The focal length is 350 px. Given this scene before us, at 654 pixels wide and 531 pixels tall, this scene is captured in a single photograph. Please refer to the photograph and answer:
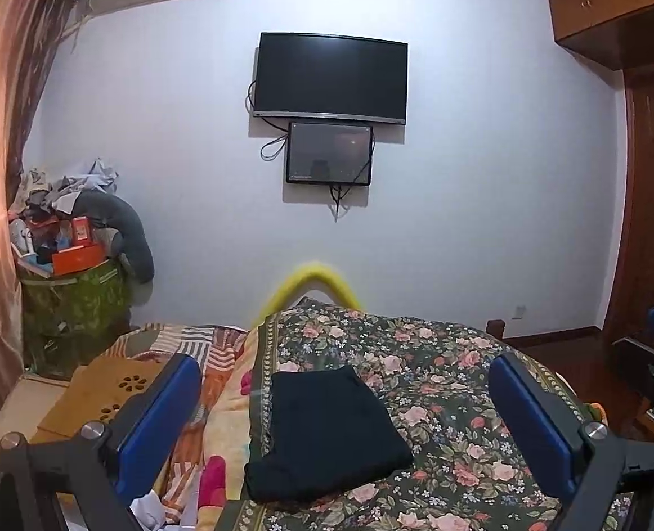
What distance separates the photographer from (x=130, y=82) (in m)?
1.410

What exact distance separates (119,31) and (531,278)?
9.322 feet

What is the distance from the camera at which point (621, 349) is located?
1.726m

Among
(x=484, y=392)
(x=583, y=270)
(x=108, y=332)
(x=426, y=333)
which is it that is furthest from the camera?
(x=583, y=270)

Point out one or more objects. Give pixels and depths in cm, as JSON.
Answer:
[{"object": "black pants", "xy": [324, 433], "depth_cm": 53.3}, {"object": "yellow bed rail", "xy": [310, 284], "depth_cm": 174.3}, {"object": "floral bedspread", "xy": [456, 504], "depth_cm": 38.1}, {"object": "cluttered green box", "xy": [74, 301], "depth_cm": 118.9}]

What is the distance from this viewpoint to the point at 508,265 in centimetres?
184.5

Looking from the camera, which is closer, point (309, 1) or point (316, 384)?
point (316, 384)

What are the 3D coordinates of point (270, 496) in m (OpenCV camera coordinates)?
(-0.090, 0.352, 0.436)

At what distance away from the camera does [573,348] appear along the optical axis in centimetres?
191.5

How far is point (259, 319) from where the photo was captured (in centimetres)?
177.4

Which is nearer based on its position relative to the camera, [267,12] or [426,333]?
[426,333]

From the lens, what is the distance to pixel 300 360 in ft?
2.790

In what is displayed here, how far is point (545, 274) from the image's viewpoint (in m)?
1.891

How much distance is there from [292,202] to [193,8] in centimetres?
120.9

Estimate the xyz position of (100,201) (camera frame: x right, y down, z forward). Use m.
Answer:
(-1.063, -0.291, 1.348)

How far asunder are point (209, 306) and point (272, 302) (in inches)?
13.29

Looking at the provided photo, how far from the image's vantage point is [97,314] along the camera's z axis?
1.261 meters

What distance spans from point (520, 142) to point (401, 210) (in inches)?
33.37
